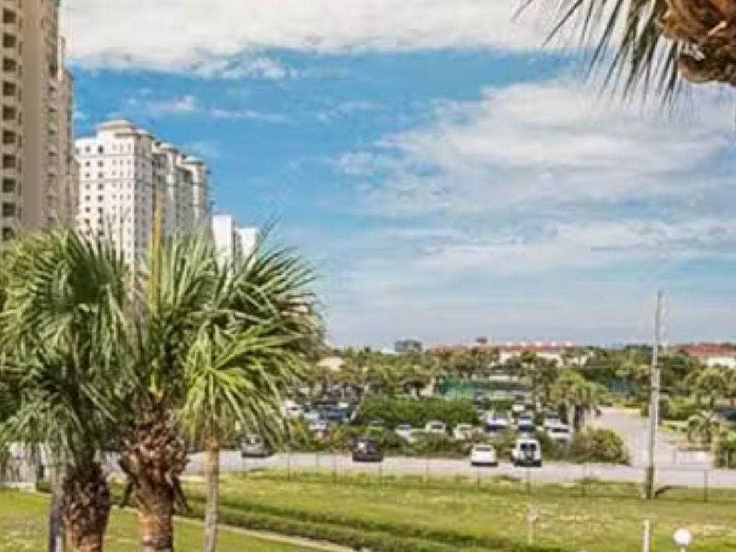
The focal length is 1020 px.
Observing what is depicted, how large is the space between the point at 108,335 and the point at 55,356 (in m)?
0.44

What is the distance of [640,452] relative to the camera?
65.1 m

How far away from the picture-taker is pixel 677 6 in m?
3.58

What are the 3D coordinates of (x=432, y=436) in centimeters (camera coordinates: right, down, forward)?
(428, 1099, 6857)

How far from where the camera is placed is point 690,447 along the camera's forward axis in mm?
65908

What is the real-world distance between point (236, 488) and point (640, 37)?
40.5m

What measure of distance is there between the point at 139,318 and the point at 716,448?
57245 mm

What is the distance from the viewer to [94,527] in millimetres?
6355

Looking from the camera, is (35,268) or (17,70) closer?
(35,268)

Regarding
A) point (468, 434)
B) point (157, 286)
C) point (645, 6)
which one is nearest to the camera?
point (645, 6)

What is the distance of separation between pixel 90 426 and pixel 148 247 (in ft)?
3.89

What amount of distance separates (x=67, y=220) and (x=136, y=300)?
1334 mm

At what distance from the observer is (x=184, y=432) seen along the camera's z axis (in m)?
5.98

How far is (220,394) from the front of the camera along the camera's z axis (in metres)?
5.90

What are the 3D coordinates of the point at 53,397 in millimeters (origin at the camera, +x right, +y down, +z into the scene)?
(-1968, 764, 6253)

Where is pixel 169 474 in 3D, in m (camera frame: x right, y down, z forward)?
(-1.20, 1.20, 6.02)

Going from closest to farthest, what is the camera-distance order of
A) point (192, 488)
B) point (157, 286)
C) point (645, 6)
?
point (645, 6) → point (157, 286) → point (192, 488)

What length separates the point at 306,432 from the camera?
6.26 m

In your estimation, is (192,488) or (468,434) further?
(468,434)

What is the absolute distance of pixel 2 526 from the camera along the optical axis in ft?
112

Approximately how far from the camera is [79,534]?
6350 mm

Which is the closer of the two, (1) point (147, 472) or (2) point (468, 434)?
(1) point (147, 472)

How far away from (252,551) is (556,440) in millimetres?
35238
